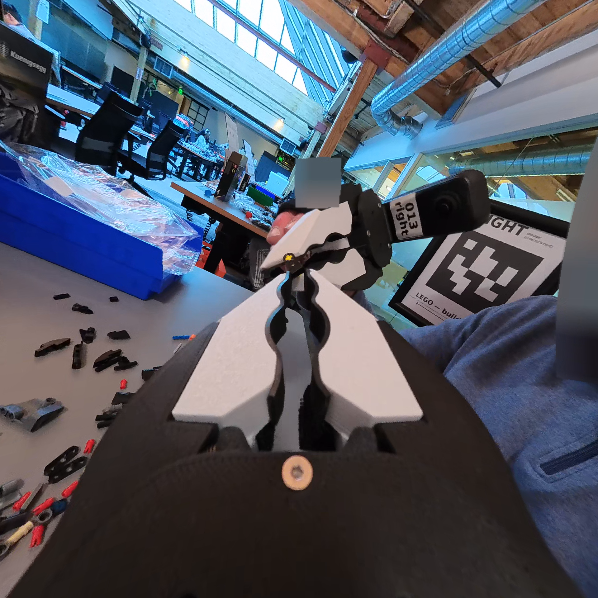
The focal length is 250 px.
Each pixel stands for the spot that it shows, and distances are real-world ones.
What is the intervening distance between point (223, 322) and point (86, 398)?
0.255 m

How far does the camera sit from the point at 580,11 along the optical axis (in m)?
2.094

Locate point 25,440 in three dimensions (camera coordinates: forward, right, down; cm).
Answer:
(20.0, -21.9, 11.3)

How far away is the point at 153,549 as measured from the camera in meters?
0.040

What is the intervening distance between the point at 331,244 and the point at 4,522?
29.6 cm

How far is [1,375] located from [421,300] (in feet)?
2.277

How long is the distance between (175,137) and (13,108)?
2.965 m

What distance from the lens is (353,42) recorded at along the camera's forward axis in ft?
10.482

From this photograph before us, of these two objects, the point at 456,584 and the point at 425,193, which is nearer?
the point at 456,584

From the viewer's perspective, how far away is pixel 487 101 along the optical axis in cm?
283.2

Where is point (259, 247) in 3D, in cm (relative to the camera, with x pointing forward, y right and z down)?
(202.8, -31.8, -41.7)

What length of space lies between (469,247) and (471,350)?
0.935 ft

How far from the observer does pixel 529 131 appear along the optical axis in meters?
2.168

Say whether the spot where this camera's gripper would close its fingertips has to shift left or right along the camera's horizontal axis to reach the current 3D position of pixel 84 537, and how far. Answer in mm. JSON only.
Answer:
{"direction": "left", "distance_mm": 38}

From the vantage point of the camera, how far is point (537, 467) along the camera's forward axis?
0.246m

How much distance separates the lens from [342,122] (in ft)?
11.544

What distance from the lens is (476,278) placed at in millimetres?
544

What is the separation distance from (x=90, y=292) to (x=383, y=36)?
14.850 ft

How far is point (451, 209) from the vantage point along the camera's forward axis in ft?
0.650

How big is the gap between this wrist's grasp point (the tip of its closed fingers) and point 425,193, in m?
0.143

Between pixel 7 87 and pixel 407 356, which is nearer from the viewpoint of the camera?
pixel 407 356

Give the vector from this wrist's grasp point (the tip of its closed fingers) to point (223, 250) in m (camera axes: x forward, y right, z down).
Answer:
(1.547, -0.514, -0.312)

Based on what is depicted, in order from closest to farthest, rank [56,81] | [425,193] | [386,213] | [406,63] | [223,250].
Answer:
[425,193] < [386,213] < [223,250] < [406,63] < [56,81]

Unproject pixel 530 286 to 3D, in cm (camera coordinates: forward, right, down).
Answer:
(48.6, 44.9, -2.4)

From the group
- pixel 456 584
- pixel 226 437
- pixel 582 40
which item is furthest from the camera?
pixel 582 40

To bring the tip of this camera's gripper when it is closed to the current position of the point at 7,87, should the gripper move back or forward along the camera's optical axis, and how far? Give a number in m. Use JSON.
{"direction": "forward", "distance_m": 0.227}

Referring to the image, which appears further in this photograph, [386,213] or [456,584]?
[386,213]
